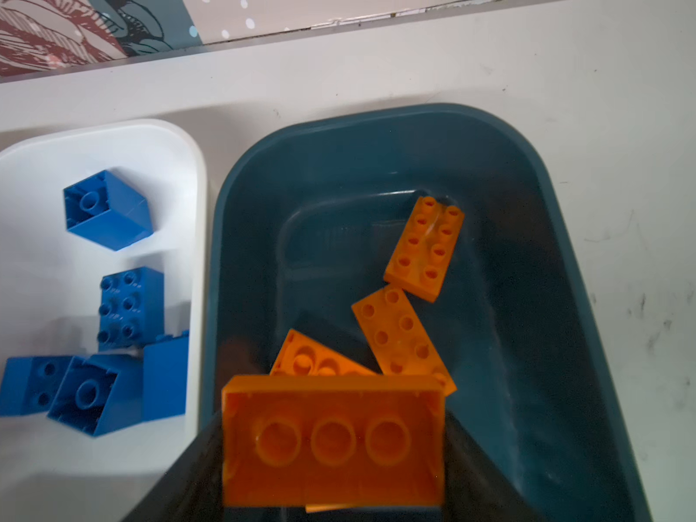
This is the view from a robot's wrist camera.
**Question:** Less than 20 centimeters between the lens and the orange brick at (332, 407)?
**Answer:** Yes

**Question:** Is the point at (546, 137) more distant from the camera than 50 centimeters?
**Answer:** No

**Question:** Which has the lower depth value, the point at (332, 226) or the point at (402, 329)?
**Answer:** The point at (402, 329)

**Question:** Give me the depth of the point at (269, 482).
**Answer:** 7.2 centimeters

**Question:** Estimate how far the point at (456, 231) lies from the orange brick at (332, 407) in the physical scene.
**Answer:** 14.5 centimeters

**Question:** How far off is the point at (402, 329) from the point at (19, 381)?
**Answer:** 22.9 centimeters

